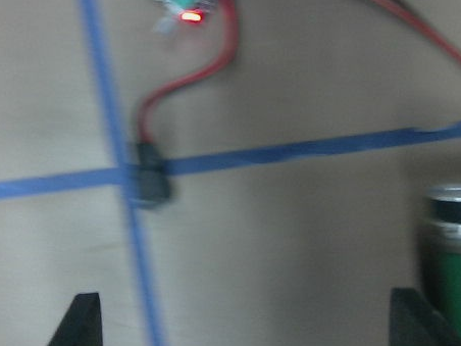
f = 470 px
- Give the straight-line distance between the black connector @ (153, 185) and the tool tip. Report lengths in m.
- Close to 0.125 m.
